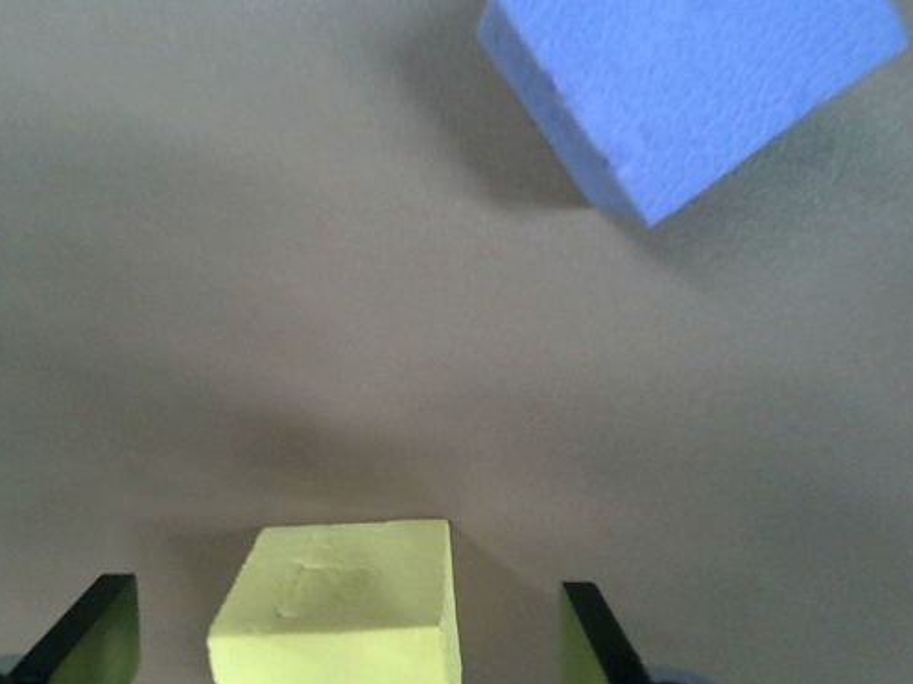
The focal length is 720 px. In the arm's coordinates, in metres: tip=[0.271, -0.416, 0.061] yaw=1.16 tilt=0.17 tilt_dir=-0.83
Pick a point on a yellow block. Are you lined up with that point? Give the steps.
Yellow block: at (340, 651)
Going straight down, the gripper lands at: (378, 486)
Offset right in the image ≈ -0.002 m
Offset up in the image ≈ -0.010 m
Image right, in the arm's axes = (cos(yaw), sin(yaw)) = (cos(1.16), sin(1.16)) = (0.399, 0.917)
Image up, in the arm's axes = (-sin(yaw), cos(yaw)) = (-0.917, 0.399)
Move = offset right × image right + offset up × image up = -0.002 × (0.399, 0.917) + (-0.010) × (-0.917, 0.399) = (0.008, -0.006) m
New position = tip + move = (0.271, -0.416) + (0.008, -0.006) = (0.279, -0.422) m
Length of the move = √(0.008² + (-0.006)²) = 0.010 m
Lined up (within 0.02 m)? 0.010 < 0.02, so yes
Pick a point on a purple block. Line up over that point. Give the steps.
Purple block: at (694, 45)
Going straight down, the gripper lands at: (378, 486)
Offset right in the image ≈ 0.070 m
Offset up in the image ≈ 0.122 m
Image right, in the arm's axes = (cos(yaw), sin(yaw)) = (cos(1.16), sin(1.16)) = (0.399, 0.917)
Image up, in the arm's axes = (-sin(yaw), cos(yaw)) = (-0.917, 0.399)
Move = offset right × image right + offset up × image up = 0.070 × (0.399, 0.917) + 0.122 × (-0.917, 0.399) = (-0.084, 0.113) m
New position = tip + move = (0.271, -0.416) + (-0.084, 0.113) = (0.187, -0.303) m
Length of the move = √((-0.084)² + 0.113²) = 0.141 m
Lined up to begin with (within 0.02 m)? 0.141 ≥ 0.02, so no
